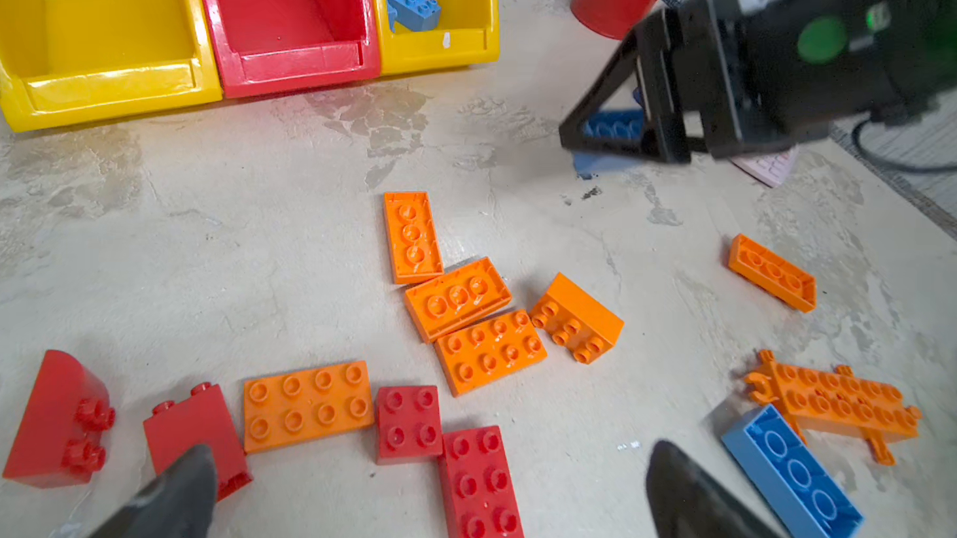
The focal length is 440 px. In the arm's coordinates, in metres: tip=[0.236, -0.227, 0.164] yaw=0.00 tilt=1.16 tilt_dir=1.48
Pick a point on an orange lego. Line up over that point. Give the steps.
Orange lego: at (308, 404)
Going straight down, the gripper lands at: (360, 535)
Error right in the image ≈ -0.033 m
Error up in the image ≈ 0.051 m
Image right, in the arm's axes = (cos(yaw), sin(yaw)) = (cos(0.00), sin(0.00)) = (1.000, 0.000)
Image up, in the arm's axes = (-sin(yaw), cos(yaw)) = (0.000, 1.000)
Move = error right × image right + error up × image up = -0.033 × (1.000, 0.000) + 0.051 × (0.000, 1.000) = (-0.033, 0.051) m
Goal = tip + move = (0.236, -0.227) + (-0.033, 0.051) = (0.203, -0.176) m
Length of the move = √((-0.033)² + 0.051²) = 0.061 m
Lined up before moving (within 0.02 m)? 0.061 ≥ 0.02, so no
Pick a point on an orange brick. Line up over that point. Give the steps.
Orange brick: at (491, 349)
Going straight down, the gripper lands at: (360, 535)
Error right in the image ≈ 0.070 m
Error up in the image ≈ 0.086 m
Image right, in the arm's axes = (cos(yaw), sin(yaw)) = (cos(0.00), sin(0.00)) = (1.000, 0.000)
Image up, in the arm's axes = (-sin(yaw), cos(yaw)) = (0.000, 1.000)
Move = error right × image right + error up × image up = 0.070 × (1.000, 0.000) + 0.086 × (0.000, 1.000) = (0.070, 0.086) m
Goal = tip + move = (0.236, -0.227) + (0.070, 0.086) = (0.306, -0.141) m
Length of the move = √(0.070² + 0.086²) = 0.111 m
Lined up before moving (within 0.02 m)? 0.111 ≥ 0.02, so no
